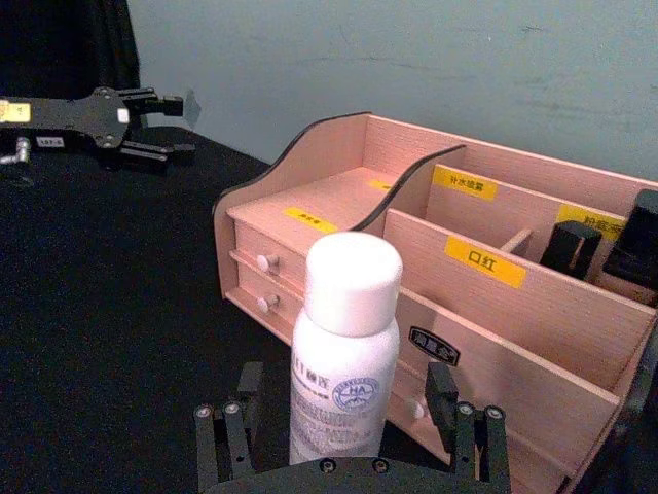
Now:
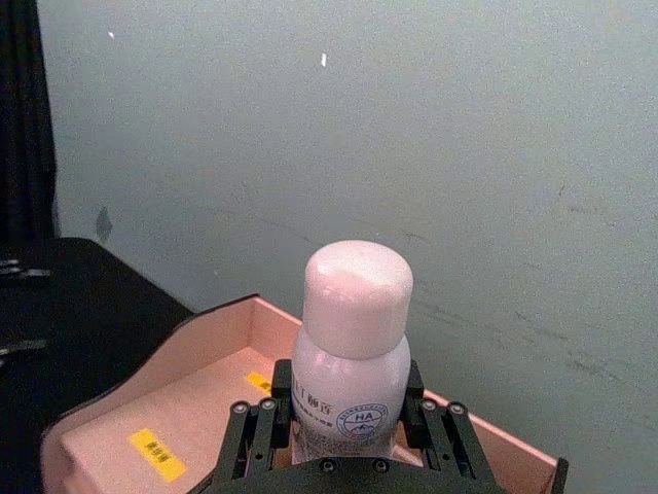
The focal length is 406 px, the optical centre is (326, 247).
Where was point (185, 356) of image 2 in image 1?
[313, 160]
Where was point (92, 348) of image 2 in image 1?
[209, 196]
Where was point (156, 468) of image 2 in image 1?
[313, 226]
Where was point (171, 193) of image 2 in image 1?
[260, 56]
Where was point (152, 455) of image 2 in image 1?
[307, 220]
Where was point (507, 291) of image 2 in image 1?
[643, 65]
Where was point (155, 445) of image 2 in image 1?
[306, 215]
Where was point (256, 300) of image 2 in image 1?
[369, 115]
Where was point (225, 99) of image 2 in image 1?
out of view
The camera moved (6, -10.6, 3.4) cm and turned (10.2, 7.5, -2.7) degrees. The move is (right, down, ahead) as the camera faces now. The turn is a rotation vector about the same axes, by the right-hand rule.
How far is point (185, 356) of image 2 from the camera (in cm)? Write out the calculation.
Match in image 1: (313, 160)
Lens distortion: small
With the camera's turn undone = (313, 160) rotated by (-10.2, -7.5, 2.7) degrees = (262, 231)
Shift in y = 231 - 356 = -125 px
Pixels from centre = 231 - 247 = -16 px
Depth = (focal length * move down - pixels from centre * move ahead) / shift = (406 * (-10.6) - (-16) * 3.4) / (-125) = (-4303.6 - (-54.4)) / (-125) = -4249.2 / (-125) = 34.0 cm
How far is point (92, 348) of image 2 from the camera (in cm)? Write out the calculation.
Match in image 1: (209, 196)
Lens distortion: small
With the camera's turn undone = (209, 196) rotated by (-10.2, -7.5, 2.7) degrees = (151, 261)
Shift in y = 261 - 348 = -87 px
Pixels from centre = 261 - 247 = 14 px
Depth = (focal length * move down - pixels from centre * move ahead) / shift = (406 * (-10.6) - 14 * 3.4) / (-87) = (-4303.6 - 47.6) / (-87) = -4351.2 / (-87) = 50.0 cm
